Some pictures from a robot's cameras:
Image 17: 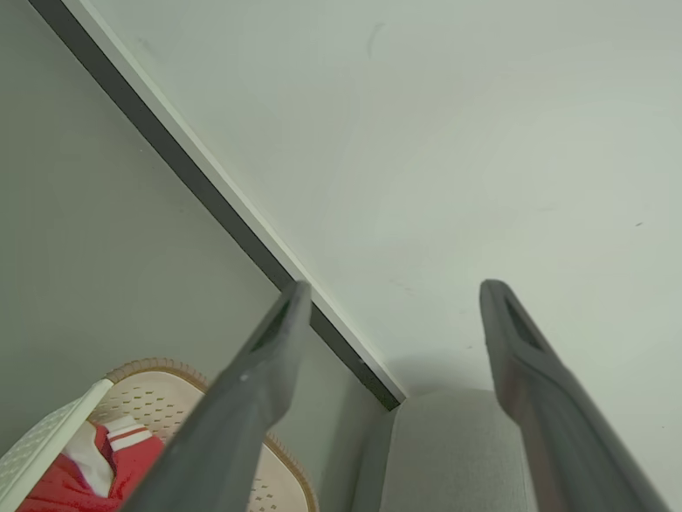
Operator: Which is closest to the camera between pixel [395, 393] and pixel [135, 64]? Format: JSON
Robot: {"value": "pixel [135, 64]"}
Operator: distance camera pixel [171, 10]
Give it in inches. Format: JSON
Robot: {"value_in": 18.8}
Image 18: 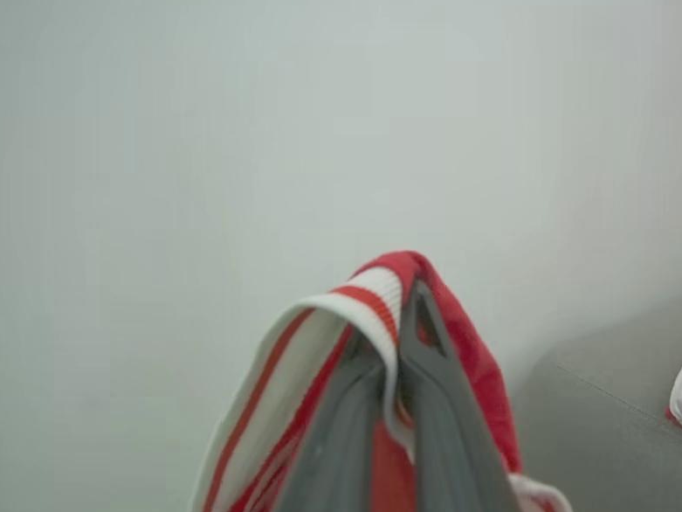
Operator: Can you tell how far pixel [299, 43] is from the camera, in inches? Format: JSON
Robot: {"value_in": 19.7}
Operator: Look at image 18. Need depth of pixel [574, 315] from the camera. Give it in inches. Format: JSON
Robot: {"value_in": 31.8}
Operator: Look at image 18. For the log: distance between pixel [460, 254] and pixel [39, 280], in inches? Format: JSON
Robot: {"value_in": 20.8}
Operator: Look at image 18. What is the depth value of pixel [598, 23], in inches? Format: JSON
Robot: {"value_in": 26.6}
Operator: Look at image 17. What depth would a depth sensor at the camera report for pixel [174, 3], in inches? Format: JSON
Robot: {"value_in": 18.6}
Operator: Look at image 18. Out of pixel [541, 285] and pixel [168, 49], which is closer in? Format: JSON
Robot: {"value": "pixel [168, 49]"}
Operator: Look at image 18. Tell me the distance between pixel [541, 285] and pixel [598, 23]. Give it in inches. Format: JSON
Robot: {"value_in": 18.3}
